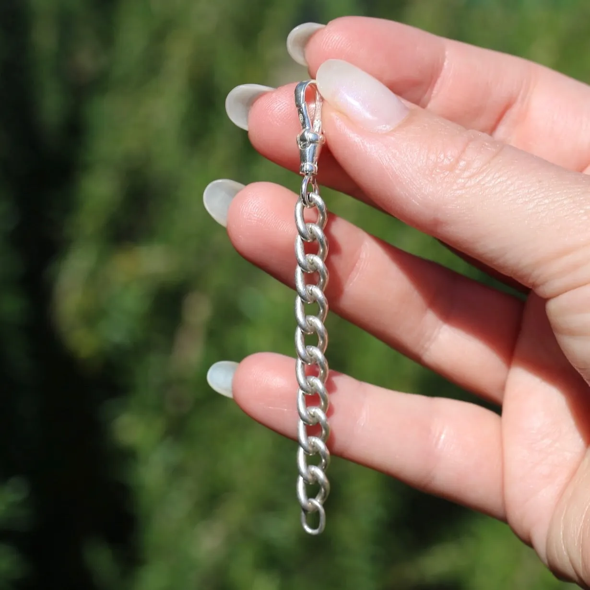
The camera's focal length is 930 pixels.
Measured end to end, the metal jewelry at (305, 321) is approximately 10 centimeters.
